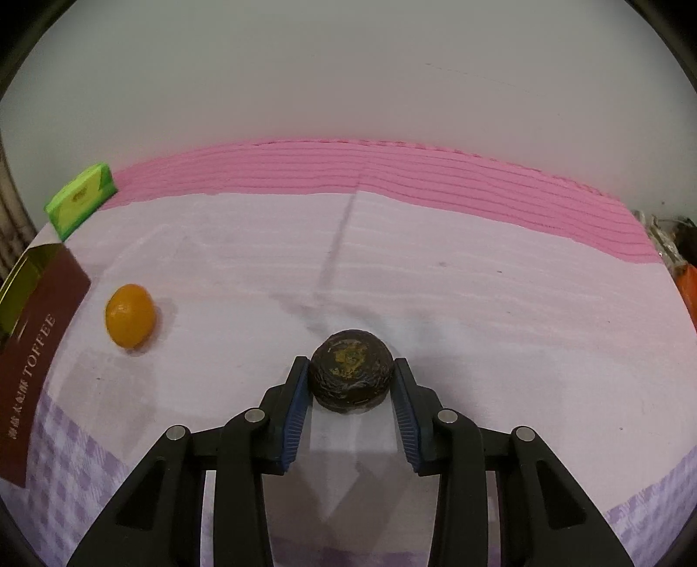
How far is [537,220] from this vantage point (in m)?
0.22

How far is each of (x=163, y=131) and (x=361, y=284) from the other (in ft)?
1.48

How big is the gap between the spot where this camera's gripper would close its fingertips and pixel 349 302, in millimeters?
38

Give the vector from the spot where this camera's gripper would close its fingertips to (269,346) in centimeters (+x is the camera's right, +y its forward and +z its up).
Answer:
(-4.4, 0.7, 1.0)

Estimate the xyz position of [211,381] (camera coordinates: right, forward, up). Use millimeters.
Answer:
(-72, 122, -45)

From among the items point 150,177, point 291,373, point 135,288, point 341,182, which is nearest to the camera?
point 291,373

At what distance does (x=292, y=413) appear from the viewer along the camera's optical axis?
0.08 m

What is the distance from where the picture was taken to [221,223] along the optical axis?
0.680ft

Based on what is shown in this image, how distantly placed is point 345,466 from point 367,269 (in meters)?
0.11

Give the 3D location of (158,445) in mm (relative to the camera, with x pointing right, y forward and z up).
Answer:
(-57, 55, -44)

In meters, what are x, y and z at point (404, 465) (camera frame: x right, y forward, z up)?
(0.023, 0.098, -0.073)

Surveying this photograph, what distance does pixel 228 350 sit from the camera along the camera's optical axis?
0.13m

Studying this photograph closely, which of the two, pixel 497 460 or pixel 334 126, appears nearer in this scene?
pixel 497 460

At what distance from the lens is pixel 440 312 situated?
150 millimetres

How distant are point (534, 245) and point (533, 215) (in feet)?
0.20

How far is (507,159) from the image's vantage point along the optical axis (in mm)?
299

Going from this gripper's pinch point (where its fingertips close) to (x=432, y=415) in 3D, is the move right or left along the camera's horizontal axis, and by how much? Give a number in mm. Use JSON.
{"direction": "right", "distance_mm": 25}

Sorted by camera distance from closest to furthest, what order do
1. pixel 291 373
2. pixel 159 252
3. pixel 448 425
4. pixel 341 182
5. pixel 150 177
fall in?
pixel 448 425 → pixel 291 373 → pixel 159 252 → pixel 341 182 → pixel 150 177

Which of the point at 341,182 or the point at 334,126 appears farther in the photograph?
the point at 334,126

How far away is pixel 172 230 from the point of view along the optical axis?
20.6cm

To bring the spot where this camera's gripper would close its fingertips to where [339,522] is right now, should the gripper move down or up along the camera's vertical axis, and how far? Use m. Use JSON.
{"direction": "down", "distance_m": 0.057}

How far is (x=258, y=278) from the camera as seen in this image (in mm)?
166

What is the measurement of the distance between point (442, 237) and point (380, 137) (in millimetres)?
210

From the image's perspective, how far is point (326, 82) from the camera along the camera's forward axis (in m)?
0.26

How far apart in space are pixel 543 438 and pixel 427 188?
0.762ft

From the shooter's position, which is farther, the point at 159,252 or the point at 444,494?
the point at 159,252

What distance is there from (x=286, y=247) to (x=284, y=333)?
70 millimetres
